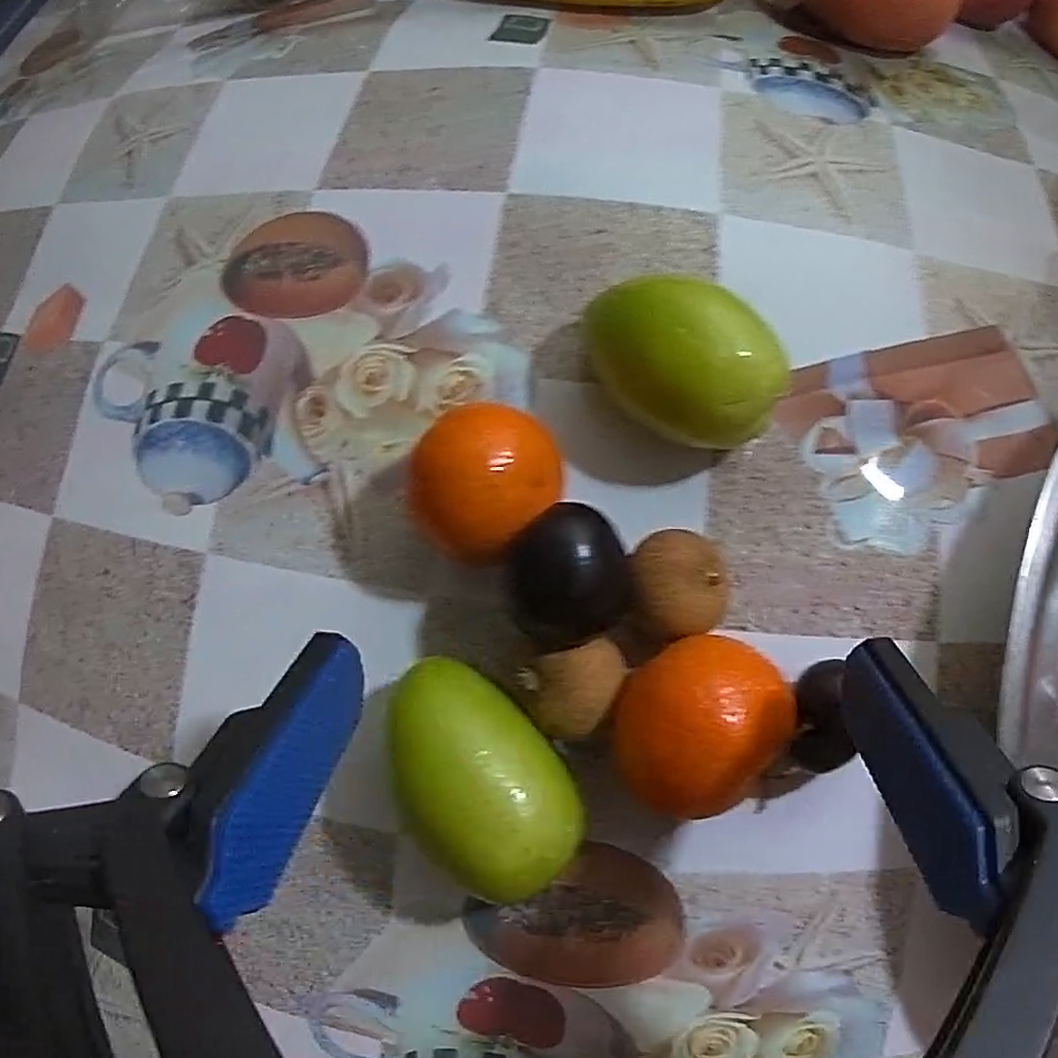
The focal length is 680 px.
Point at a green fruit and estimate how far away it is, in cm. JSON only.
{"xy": [685, 358], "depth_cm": 15.2}
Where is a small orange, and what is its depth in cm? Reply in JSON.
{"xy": [482, 474], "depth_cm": 14.4}
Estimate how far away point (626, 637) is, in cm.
15.9
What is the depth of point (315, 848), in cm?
14.3
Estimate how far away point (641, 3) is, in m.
0.237
